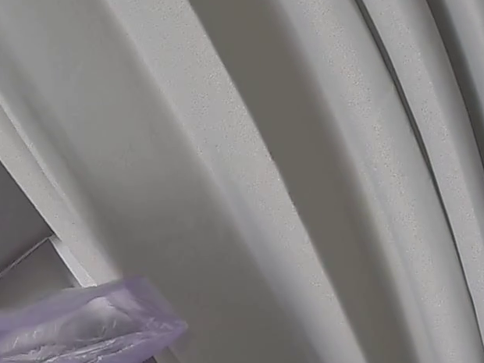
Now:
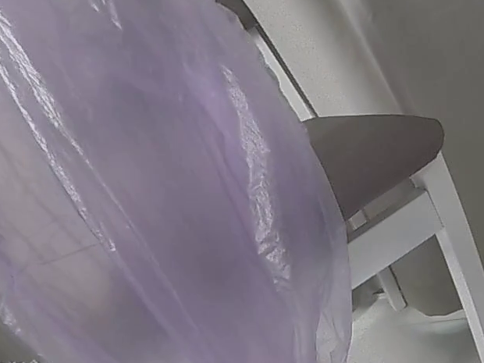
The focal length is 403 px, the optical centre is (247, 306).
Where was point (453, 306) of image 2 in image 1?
out of view
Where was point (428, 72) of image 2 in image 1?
[174, 310]
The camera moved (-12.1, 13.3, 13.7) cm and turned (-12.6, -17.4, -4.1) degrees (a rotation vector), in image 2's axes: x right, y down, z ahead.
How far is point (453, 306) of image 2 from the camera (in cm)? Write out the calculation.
Same point in image 1: out of view, so can't triangulate
Estimated depth ~ 67.1 cm
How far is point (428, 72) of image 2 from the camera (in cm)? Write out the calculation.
Same point in image 1: (174, 310)
Lens distortion: too large to triangulate
Estimated depth ~ 35.7 cm
